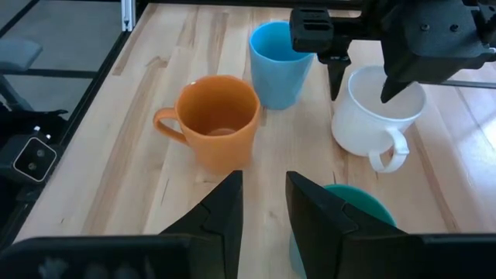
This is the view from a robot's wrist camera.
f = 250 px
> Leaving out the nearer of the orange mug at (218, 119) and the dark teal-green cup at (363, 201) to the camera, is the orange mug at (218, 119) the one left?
Yes
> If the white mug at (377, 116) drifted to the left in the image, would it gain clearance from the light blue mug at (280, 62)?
No
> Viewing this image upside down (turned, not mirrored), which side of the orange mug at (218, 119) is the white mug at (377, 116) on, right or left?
Left
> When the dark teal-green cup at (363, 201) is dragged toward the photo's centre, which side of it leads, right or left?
Left
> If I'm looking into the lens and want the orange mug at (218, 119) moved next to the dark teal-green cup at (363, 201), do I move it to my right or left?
Left
